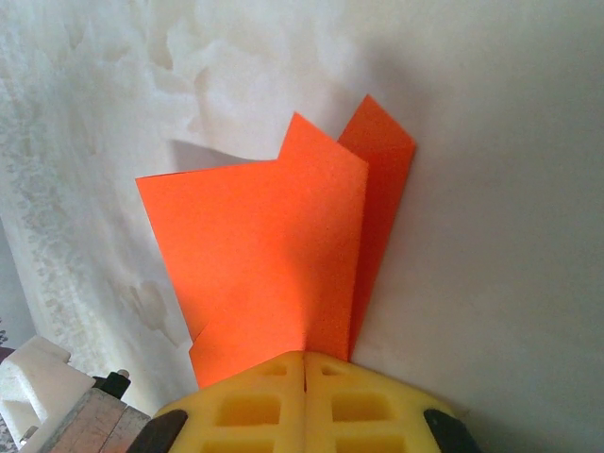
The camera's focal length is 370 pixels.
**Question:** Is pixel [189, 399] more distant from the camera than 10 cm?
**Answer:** No.

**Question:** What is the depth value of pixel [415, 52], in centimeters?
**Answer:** Around 5.5 cm.

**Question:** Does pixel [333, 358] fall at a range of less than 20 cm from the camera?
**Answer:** Yes.

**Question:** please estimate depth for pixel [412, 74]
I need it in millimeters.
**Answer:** Roughly 56 mm.

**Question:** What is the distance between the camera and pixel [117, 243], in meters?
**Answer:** 0.179 m.

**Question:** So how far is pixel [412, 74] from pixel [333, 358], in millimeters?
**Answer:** Somewhere around 61 mm.

